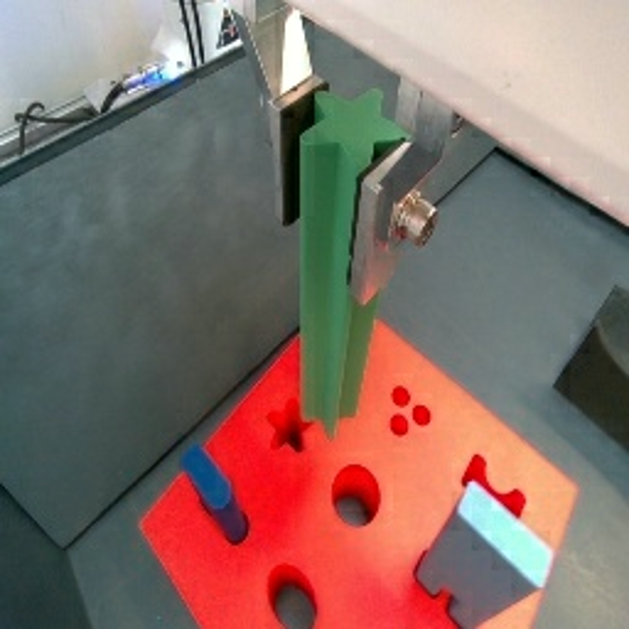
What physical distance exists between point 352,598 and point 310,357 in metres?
0.14

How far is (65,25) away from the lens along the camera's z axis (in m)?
0.66

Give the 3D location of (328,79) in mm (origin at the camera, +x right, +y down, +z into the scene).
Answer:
(23, -197, 424)

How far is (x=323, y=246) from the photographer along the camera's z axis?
150 millimetres

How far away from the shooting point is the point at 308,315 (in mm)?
174

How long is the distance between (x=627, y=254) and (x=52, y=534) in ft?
2.12

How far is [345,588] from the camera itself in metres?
0.26

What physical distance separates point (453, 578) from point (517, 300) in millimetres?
294

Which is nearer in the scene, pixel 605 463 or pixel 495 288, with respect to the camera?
pixel 605 463

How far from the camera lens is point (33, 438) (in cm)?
30.1

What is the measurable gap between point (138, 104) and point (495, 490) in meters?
0.41

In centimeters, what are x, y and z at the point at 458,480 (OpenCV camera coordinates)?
(11.3, 9.2, 28.8)

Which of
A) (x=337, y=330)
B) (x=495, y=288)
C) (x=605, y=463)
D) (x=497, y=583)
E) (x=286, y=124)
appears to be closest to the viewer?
(x=286, y=124)

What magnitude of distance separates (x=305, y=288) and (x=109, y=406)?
242 millimetres

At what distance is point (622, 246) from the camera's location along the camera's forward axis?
47.1 cm

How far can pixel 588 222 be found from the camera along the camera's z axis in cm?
49.4

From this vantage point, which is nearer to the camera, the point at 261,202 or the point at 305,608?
the point at 305,608

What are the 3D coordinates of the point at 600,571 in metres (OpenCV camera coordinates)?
(0.232, 0.151, 0.302)

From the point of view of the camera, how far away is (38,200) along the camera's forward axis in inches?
11.78

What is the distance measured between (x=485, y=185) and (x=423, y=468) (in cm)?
36.7

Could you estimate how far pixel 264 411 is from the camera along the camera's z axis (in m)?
0.32

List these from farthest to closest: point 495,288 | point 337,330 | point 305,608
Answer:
point 495,288, point 305,608, point 337,330

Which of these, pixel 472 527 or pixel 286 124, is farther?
pixel 472 527
